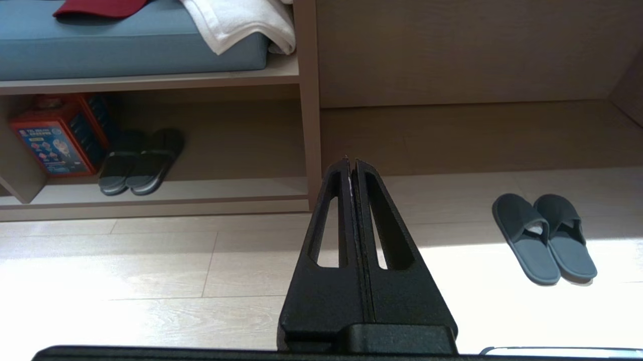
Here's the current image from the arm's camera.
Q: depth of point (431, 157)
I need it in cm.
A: About 109.6 centimetres
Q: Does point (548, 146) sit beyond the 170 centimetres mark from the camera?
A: No
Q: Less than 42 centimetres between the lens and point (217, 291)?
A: No
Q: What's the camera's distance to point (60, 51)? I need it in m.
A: About 0.631 metres
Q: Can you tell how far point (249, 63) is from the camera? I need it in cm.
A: About 65.7 centimetres
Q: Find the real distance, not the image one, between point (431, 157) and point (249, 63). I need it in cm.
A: About 69.1 centimetres
